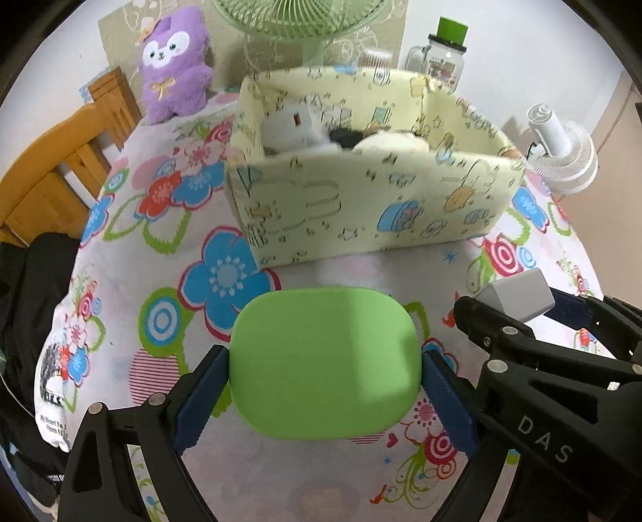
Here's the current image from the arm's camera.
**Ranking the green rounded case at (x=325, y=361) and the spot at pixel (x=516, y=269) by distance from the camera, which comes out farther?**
spot at pixel (x=516, y=269)

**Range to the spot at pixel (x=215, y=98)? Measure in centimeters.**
32.5

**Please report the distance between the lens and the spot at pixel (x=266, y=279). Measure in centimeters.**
18.2

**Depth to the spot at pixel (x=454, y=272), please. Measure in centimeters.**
19.0

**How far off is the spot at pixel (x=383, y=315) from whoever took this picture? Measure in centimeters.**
11.3

